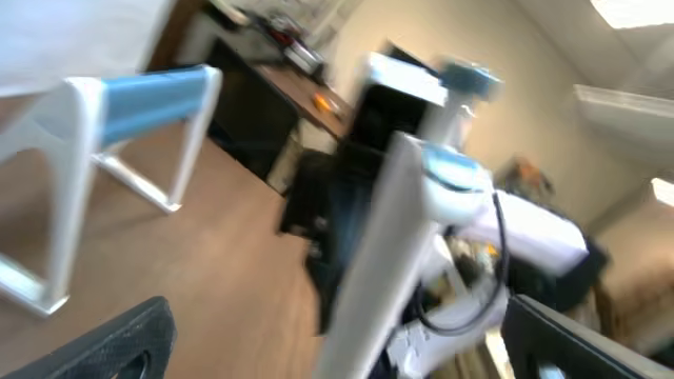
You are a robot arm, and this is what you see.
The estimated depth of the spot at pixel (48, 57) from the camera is 0.634 m.
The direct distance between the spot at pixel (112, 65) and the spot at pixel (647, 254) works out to 4.356 m.
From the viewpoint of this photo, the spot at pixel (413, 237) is 0.111 m away.
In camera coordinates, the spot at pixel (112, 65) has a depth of 0.816 m.
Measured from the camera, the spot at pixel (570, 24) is 3.020 m away.
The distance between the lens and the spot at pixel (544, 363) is 0.072 m.
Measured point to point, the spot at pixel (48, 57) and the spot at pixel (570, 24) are 3.789 m apart.
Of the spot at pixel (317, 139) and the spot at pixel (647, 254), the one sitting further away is the spot at pixel (647, 254).
